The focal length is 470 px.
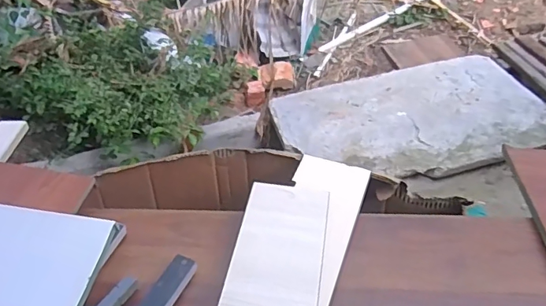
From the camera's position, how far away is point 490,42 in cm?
221.6

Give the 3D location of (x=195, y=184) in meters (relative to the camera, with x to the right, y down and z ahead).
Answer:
(-0.148, 0.059, 0.898)

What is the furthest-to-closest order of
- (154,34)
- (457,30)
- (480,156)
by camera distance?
(457,30) → (154,34) → (480,156)

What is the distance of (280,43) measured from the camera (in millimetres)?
2137

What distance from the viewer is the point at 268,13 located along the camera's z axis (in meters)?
2.102

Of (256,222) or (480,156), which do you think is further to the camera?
(480,156)

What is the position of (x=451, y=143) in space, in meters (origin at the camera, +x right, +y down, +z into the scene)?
(0.608, -0.033, 1.622)

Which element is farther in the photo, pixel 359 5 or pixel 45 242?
pixel 359 5

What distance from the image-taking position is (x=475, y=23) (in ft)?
7.787

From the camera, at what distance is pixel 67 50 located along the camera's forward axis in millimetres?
1904

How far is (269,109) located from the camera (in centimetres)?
181.8

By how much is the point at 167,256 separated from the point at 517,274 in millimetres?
495

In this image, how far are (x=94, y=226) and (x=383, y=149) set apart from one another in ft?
3.448

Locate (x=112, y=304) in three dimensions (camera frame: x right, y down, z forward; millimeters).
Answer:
(-204, 191, 610)

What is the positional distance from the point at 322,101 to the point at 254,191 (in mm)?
1168

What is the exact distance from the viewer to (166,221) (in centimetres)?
74.1

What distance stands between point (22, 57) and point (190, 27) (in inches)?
29.27

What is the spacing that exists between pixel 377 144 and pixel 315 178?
91.0cm

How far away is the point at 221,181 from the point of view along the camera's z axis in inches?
35.77

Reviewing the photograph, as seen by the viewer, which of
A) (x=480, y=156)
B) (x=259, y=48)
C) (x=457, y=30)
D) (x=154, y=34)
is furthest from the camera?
(x=457, y=30)

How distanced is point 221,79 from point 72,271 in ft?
4.283

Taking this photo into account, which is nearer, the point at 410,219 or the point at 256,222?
the point at 256,222

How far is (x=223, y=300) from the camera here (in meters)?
0.595
